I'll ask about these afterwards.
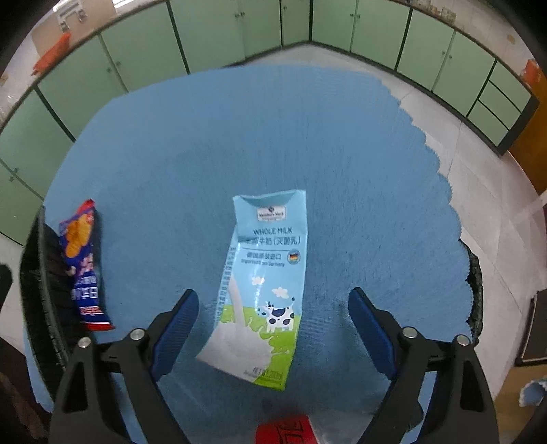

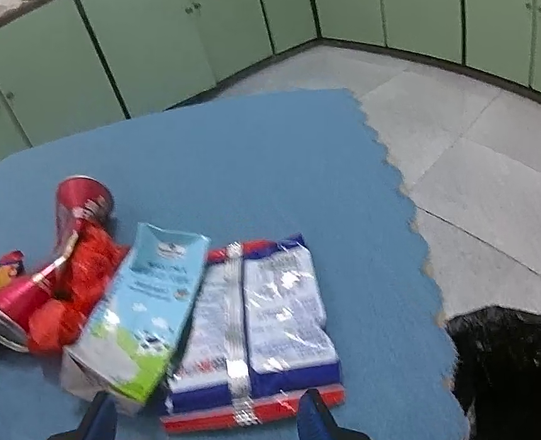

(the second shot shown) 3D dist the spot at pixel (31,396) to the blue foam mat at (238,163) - 25 centimetres.
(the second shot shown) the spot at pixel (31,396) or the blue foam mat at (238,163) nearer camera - The spot at pixel (31,396).
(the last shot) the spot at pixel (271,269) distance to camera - 23 centimetres.
